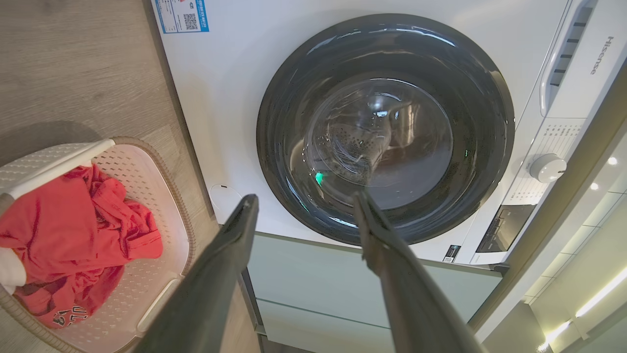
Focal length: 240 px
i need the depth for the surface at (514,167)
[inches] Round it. 17 in
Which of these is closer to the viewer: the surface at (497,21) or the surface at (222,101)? the surface at (497,21)
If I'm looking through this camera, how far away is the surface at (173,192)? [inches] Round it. 16 in
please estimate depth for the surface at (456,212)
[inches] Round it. 19 in
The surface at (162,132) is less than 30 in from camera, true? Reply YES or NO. YES
